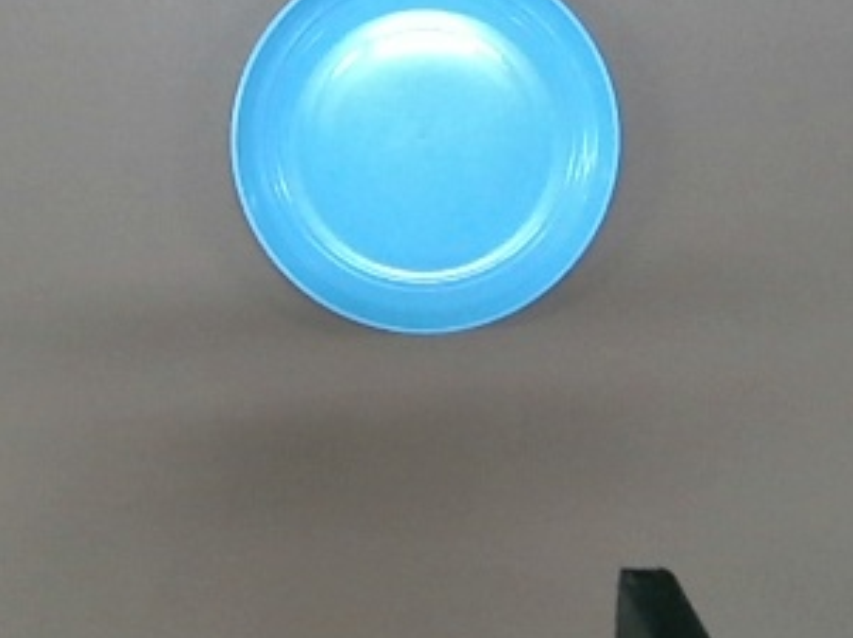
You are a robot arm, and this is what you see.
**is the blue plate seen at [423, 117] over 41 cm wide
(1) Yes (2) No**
2

